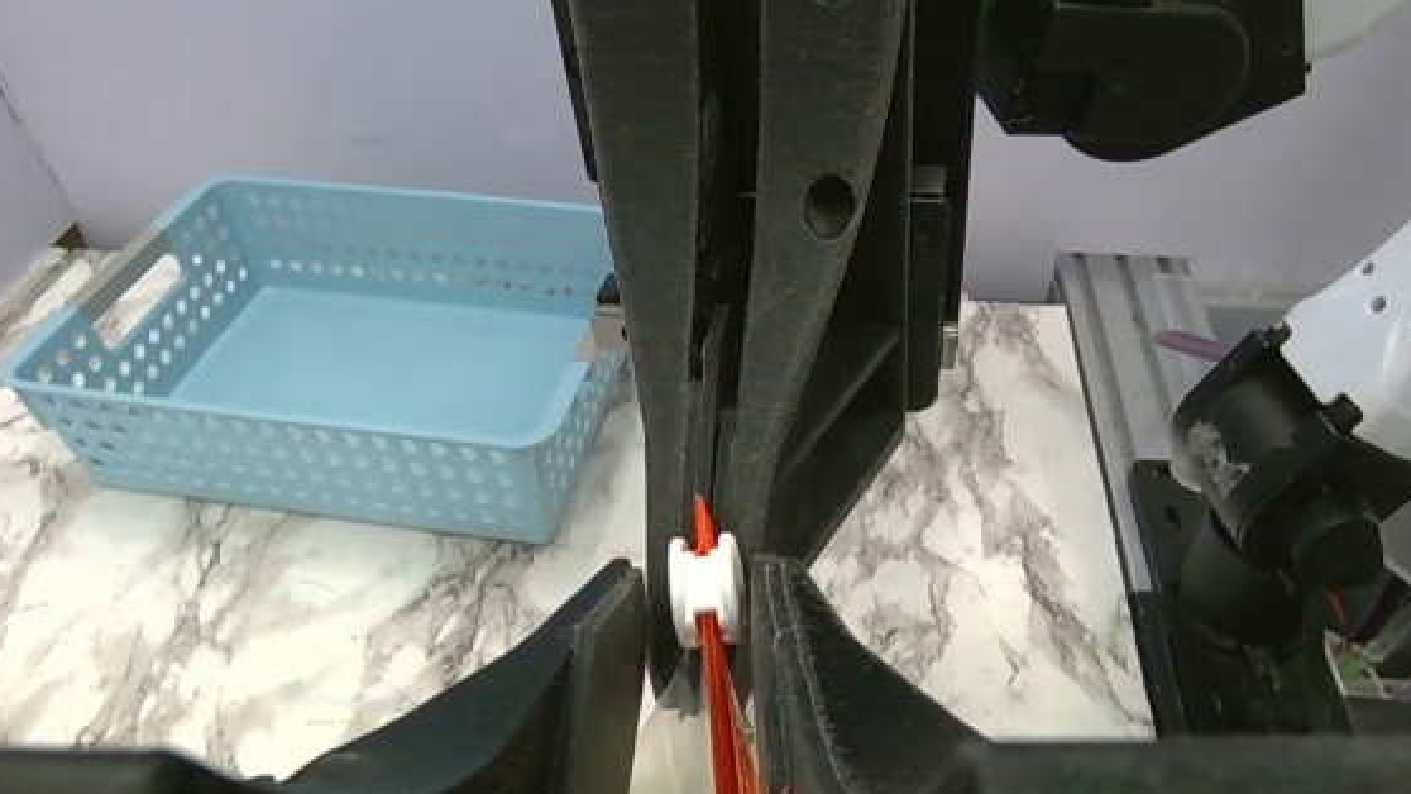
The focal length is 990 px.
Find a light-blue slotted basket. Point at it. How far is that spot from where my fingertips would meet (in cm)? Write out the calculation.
Where the fingertips would meet: at (696, 579), depth ≈ 14.9 cm
Light-blue slotted basket: at (357, 352), depth ≈ 63.5 cm
Ahead = object depth - fingertip depth = 63.5 - 14.9 = 48.6 cm
Right of the fingertips ≈ -24.2 cm
Down from the fingertips ≈ -8.5 cm
Straight-line distance = √(ahead² + right² + down²) = √(48.6² + (-24.2)² + (-8.5)²) = 55.0 cm
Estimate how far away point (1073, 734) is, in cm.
44.5
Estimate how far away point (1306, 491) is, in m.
0.379
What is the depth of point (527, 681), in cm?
9.4
